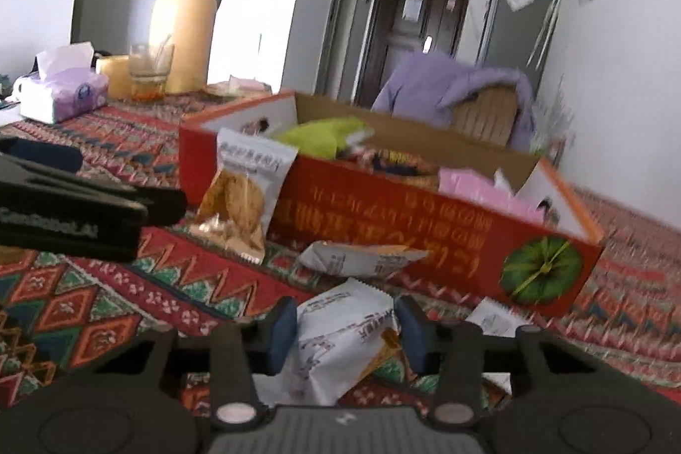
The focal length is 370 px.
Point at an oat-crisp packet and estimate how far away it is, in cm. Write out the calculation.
Position in the image: (233, 216)
Endpoints: (224, 247), (259, 137)
Size in pixels = sqrt((259 - 224)^2 + (247 - 137)^2) = 115 px
True size: about 8.0 cm
Depth = focal length * true size / size in pixels = 370 * 8.0 / 115 = 25.7 cm
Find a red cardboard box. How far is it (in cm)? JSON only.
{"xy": [482, 252], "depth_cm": 23.5}
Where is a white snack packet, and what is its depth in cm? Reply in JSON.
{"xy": [490, 315], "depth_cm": 22.9}
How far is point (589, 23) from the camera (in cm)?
158.4
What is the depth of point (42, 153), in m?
0.164
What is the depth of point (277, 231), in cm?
27.5
